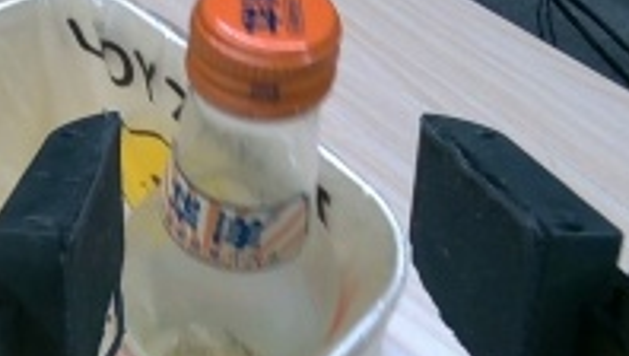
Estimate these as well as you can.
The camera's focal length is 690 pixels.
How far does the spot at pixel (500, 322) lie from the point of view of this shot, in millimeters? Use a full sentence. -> The spot at pixel (500, 322) sits 84 mm from the camera.
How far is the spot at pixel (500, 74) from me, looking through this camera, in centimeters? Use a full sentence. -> In camera coordinates, the spot at pixel (500, 74) has a depth of 46.5 cm.
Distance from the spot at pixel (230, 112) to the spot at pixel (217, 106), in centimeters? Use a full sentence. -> Measured point to point, the spot at pixel (217, 106) and the spot at pixel (230, 112) are 0.3 cm apart.
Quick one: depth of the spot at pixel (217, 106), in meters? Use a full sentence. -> Seen from the camera, the spot at pixel (217, 106) lies at a depth of 0.126 m.
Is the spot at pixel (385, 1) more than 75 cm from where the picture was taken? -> No.
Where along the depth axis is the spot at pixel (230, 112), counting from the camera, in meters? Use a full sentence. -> The camera sees the spot at pixel (230, 112) at a depth of 0.125 m.
